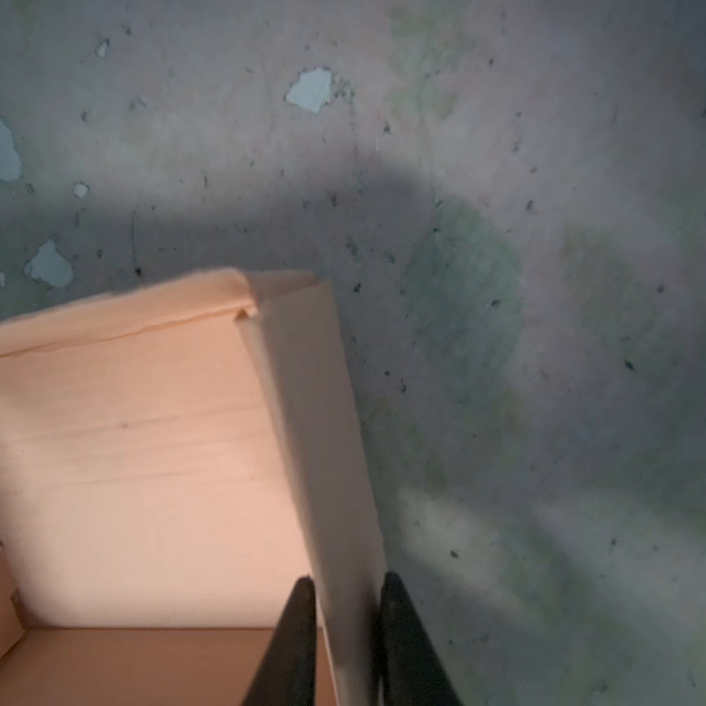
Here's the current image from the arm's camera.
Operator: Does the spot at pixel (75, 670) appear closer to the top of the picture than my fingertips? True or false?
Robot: False.
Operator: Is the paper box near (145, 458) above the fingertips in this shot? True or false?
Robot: True.
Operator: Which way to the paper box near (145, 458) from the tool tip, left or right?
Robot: Left, as far as I can tell.
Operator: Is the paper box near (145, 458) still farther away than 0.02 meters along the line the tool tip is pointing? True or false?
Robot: true
